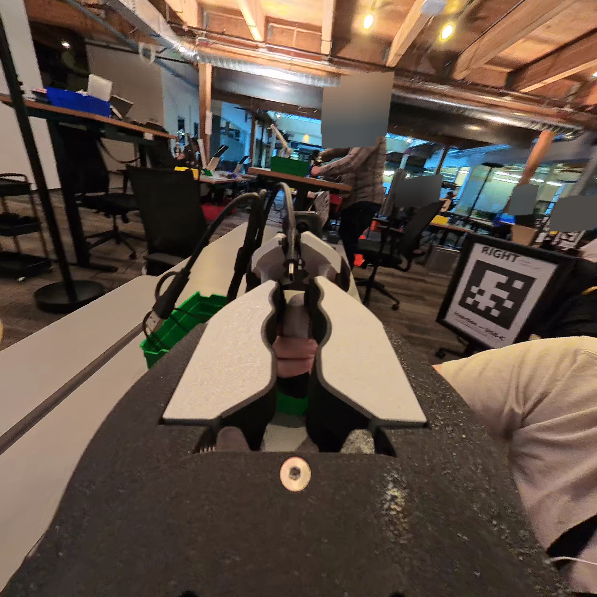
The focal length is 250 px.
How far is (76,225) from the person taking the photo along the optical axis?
6.838 ft

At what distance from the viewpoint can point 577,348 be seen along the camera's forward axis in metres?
0.310

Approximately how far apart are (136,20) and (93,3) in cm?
119.7

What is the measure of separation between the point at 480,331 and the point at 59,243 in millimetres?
2285

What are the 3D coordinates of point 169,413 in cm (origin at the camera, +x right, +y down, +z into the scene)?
(-3.3, 2.9, 6.4)

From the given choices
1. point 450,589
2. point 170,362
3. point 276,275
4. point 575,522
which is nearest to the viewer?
point 450,589

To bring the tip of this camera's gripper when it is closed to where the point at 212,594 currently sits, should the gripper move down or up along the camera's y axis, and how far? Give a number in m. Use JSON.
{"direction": "down", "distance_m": 0.051}

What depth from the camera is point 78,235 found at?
2.115 metres

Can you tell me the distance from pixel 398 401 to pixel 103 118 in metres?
2.455

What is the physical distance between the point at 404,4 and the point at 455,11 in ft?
2.376

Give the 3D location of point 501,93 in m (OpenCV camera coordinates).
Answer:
(3.799, -3.840, 4.697)

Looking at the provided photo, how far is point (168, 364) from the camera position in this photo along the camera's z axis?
7.7 cm

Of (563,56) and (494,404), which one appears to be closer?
(494,404)

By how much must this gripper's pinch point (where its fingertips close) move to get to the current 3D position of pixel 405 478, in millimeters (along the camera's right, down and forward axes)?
(22, 44, -95)

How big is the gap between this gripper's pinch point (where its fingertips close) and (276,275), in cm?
2.9

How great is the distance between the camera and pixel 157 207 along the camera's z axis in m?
1.310

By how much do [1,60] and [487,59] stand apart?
556.4cm

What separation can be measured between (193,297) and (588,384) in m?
0.623

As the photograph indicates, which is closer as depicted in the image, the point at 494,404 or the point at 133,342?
the point at 494,404

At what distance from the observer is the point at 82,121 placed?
5.840 ft

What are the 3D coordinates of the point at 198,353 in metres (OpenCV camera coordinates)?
(-0.033, 0.018, 0.081)

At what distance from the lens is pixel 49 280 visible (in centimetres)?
197.2

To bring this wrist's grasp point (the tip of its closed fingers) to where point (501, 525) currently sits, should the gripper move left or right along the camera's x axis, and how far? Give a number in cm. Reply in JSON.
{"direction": "right", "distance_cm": 3.8}

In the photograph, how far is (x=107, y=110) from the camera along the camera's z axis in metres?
1.805

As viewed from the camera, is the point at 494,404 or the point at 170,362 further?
the point at 494,404

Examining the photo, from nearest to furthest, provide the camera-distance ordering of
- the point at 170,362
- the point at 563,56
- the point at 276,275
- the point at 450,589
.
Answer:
the point at 450,589 < the point at 170,362 < the point at 276,275 < the point at 563,56

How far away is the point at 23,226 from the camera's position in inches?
69.84
